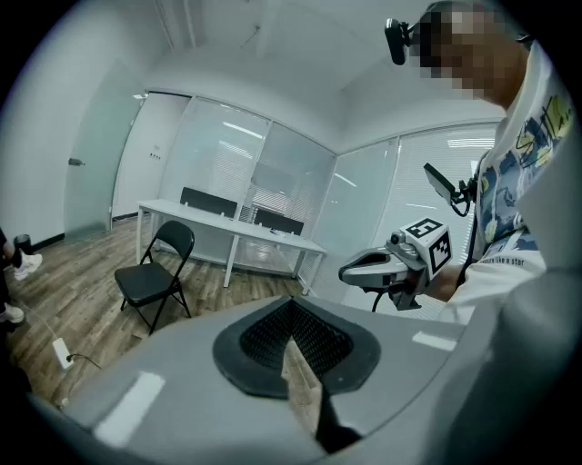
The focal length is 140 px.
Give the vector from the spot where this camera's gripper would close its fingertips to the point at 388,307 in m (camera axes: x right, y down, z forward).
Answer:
(0.855, 0.622, 0.838)

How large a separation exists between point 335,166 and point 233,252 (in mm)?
2141

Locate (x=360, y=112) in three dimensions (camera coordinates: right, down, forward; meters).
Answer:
(1.259, -2.096, 1.821)

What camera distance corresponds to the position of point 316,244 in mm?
2114

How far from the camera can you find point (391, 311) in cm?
91.3

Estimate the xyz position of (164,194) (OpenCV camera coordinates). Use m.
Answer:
(-1.740, -0.492, 1.486)

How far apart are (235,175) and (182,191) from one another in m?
0.766

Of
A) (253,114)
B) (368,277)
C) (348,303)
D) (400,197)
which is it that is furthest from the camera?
(253,114)

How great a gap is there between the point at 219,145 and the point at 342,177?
187.2 cm

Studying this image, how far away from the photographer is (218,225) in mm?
1361

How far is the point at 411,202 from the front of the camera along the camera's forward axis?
39.46 inches

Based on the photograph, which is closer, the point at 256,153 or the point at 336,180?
the point at 256,153

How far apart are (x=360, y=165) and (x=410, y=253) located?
6.396ft

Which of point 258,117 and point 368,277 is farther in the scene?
point 258,117

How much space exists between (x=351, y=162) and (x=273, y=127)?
4.252ft

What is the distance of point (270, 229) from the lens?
81.04 inches

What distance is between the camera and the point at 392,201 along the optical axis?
118.9cm

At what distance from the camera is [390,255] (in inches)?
8.02

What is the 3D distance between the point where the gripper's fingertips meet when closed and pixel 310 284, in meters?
2.039

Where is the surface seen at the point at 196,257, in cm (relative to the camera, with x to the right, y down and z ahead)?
(-140.7, 41.8, 184.3)

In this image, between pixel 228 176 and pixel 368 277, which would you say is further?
pixel 228 176

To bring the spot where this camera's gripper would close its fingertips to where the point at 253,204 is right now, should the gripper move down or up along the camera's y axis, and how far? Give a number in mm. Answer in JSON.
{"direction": "up", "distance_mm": 424}

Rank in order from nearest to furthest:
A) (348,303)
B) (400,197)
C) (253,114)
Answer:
(400,197), (348,303), (253,114)

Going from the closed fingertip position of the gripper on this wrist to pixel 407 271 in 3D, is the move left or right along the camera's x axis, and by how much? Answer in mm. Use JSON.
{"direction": "right", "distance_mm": 172}

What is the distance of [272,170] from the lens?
193.3 centimetres

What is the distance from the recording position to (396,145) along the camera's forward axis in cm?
119.4

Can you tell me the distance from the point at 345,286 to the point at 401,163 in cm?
150.0
